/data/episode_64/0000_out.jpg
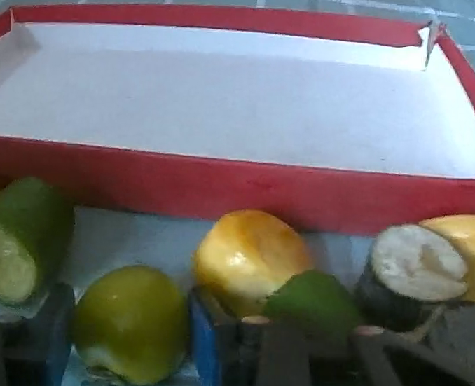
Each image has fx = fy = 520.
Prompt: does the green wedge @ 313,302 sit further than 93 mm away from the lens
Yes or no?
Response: yes

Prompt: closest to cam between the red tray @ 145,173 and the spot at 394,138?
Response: the red tray @ 145,173

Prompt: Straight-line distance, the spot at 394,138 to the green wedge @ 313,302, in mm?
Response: 157 mm

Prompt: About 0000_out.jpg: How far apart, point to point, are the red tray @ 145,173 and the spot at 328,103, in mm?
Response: 144 mm

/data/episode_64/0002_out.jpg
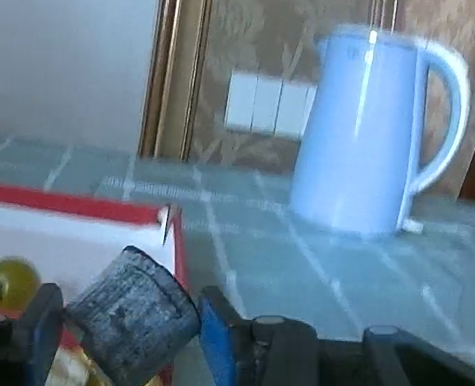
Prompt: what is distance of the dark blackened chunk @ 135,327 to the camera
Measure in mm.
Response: 124 mm

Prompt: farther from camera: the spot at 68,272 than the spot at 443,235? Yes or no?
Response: no

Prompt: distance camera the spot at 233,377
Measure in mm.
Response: 97 mm

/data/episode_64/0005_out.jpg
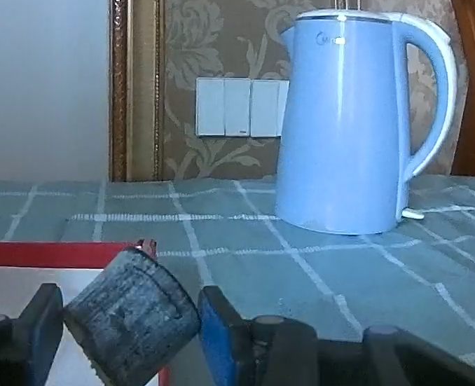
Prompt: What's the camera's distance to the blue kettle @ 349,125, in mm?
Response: 533 mm

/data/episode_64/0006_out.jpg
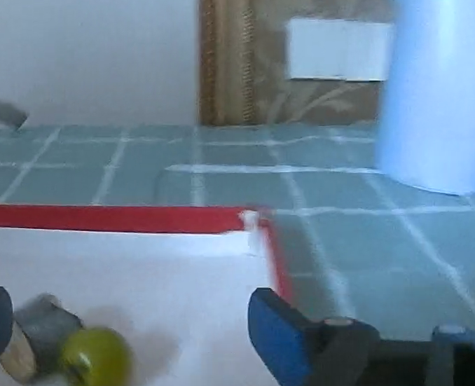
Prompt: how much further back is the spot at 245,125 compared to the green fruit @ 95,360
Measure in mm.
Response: 557 mm

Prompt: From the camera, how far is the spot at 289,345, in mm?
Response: 105 mm

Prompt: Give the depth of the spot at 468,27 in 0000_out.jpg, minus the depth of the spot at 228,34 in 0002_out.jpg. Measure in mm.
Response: -346 mm

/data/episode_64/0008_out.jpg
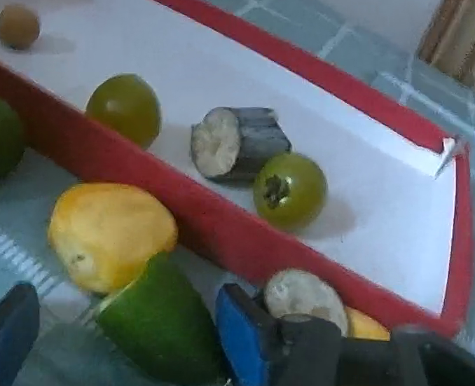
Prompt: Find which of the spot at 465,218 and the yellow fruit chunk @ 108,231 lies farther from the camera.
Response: the spot at 465,218

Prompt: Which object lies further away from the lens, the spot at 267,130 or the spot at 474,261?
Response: the spot at 474,261

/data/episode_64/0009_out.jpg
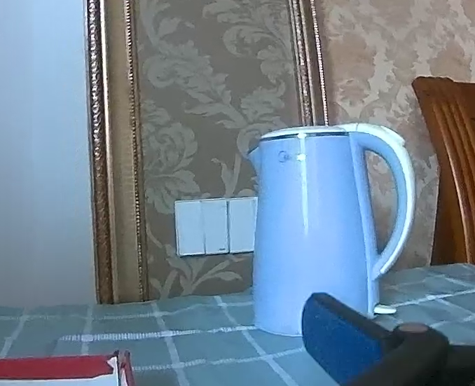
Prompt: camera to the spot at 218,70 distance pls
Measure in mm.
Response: 864 mm

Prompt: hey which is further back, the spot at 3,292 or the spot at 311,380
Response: the spot at 3,292

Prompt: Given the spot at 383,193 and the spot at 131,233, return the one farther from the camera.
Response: the spot at 383,193

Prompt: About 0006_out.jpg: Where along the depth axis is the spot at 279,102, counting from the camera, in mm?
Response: 772 mm

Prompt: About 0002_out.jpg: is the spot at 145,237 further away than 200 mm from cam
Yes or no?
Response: yes

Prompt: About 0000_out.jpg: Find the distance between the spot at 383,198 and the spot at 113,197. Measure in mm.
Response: 107 mm

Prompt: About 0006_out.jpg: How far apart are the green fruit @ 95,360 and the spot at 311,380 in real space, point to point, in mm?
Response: 159 mm

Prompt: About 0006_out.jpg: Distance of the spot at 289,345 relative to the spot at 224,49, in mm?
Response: 663 mm

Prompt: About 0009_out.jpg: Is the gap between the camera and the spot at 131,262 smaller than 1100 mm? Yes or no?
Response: yes

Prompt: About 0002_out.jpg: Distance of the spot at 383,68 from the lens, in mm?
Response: 568 mm

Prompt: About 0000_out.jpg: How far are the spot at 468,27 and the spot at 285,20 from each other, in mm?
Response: 239 mm

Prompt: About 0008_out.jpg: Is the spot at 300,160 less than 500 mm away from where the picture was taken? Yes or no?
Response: yes

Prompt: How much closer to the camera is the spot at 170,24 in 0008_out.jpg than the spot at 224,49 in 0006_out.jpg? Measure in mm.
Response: 365 mm

